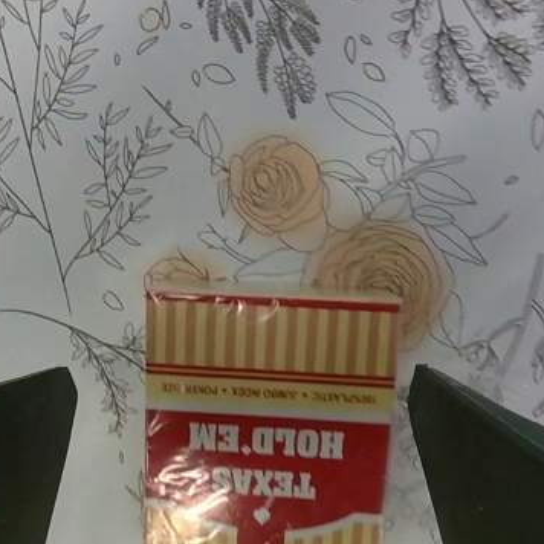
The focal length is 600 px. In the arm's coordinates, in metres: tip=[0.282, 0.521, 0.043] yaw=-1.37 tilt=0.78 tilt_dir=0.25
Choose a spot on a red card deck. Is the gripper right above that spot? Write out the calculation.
Red card deck: pixel (269, 387)
Where the gripper would land: (240, 379)
Error right in the image ≈ 0.008 m
Error up in the image ≈ -0.003 m
Image right, in the arm's axes = (cos(yaw), sin(yaw)) = (cos(-1.37), sin(-1.37)) = (0.199, -0.980)
Image up, in the arm's axes = (-sin(yaw), cos(yaw)) = (0.980, 0.199)
Move = error right × image right + error up × image up = 0.008 × (0.199, -0.980) + (-0.003) × (0.980, 0.199) = (-0.001, -0.008) m
Goal = tip + move = (0.282, 0.521) + (-0.001, -0.008) = (0.281, 0.513) m
Distance to move = √((-0.001)² + (-0.008)²) = 0.008 m
Lined up (within 0.02 m)? 0.008 < 0.02, so yes
